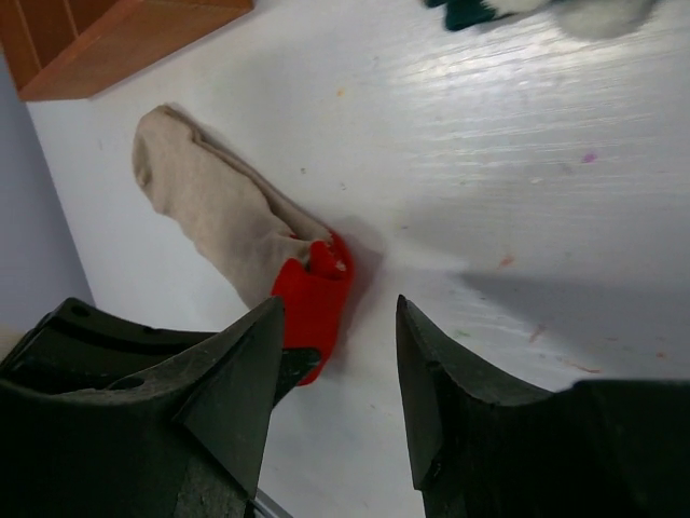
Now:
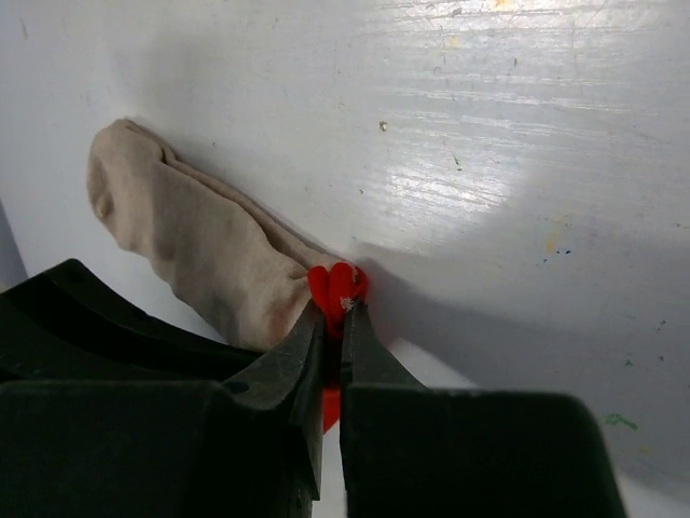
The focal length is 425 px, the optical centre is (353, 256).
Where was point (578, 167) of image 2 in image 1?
[395, 175]
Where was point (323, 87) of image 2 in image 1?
[271, 153]
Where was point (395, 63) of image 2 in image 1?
[302, 132]
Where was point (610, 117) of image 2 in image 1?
[400, 145]
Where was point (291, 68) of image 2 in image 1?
[253, 144]
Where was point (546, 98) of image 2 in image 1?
[371, 140]
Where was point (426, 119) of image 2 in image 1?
[322, 162]
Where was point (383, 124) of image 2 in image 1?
[303, 169]
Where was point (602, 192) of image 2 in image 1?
[408, 187]
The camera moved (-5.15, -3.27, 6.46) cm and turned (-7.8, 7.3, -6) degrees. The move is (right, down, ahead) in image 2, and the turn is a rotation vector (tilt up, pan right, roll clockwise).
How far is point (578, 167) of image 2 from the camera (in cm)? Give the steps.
Match in image 1: (395, 175)
Lens distortion: small
Corrected for the turn = (395, 175) rotated by (7.8, -7.3, 6) degrees = (353, 116)
Shift in x = 353 − 578 = -225 px
Pixels from centre = 353 − 353 = 0 px
Depth = (focal length × move right − pixels from centre × move ahead) / shift = (425 × (-5.15) − 0 × 6.46) / (-225) = (-2188.75 − 0) / (-225) = -2188.75 / (-225) = 9.7 cm
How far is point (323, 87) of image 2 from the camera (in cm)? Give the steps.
Match in image 1: (271, 153)
Lens distortion: small
Corrected for the turn = (271, 153) rotated by (7.8, -7.3, 6) degrees = (223, 73)
Shift in x = 223 − 323 = -100 px
Pixels from centre = 223 − 353 = -130 px
Depth = (focal length × move right − pixels from centre × move ahead) / shift = (425 × (-5.15) − (-130) × 6.46) / (-100) = (-2188.75 − (-839.8)) / (-100) = -1348.95 / (-100) = 13.5 cm
